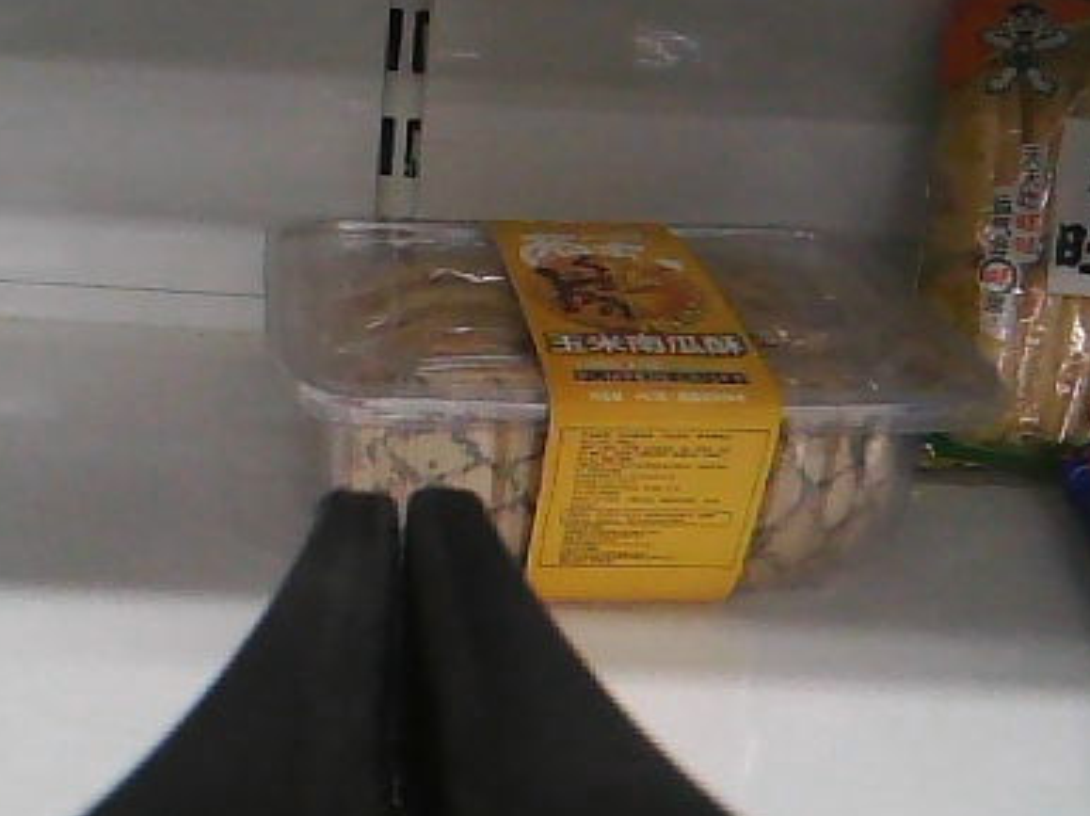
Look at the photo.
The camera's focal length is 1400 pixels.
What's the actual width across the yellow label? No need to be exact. Probably around 0.07 m.
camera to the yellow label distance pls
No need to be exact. Roughly 0.43 m from the viewpoint.
